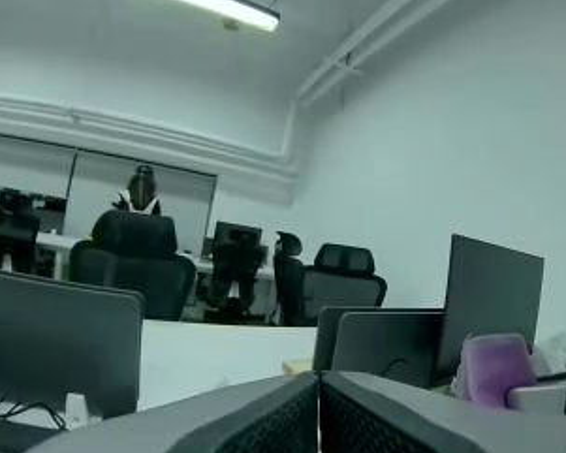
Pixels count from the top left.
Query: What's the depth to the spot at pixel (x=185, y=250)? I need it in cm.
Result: about 349.6 cm
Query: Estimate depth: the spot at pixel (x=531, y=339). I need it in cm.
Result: about 74.1 cm
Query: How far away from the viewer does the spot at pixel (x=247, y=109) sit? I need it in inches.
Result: about 135.8 in
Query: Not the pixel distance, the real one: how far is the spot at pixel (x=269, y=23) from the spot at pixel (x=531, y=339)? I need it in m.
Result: about 2.608 m
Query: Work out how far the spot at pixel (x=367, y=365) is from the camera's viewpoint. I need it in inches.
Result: about 24.0 in
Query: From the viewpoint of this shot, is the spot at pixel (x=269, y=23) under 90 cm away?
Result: no
